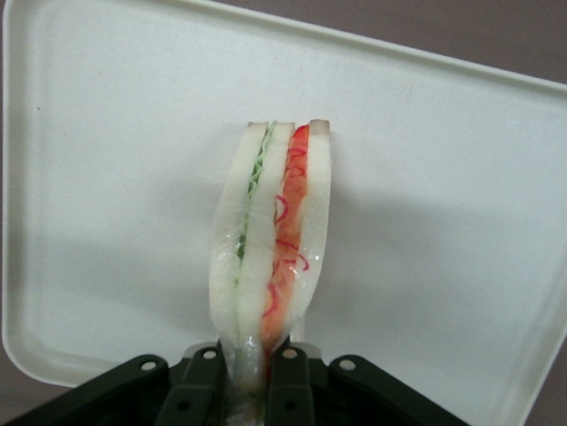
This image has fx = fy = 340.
What's the depth of pixel column 28, row 201 in this frame?

22.7 cm

Range to pixel column 71, row 139?

21.7 cm

What's the distance from my viewpoint to pixel column 456, row 217?

22.7 cm

Need the closer of pixel column 292, row 33 and pixel column 325, row 317 to the camera.

Pixel column 292, row 33

10 cm: is pixel column 419, row 177 farther than that from the camera?

Yes

What depth would a depth sensor at the camera report for pixel column 186, row 59?

20.5 cm

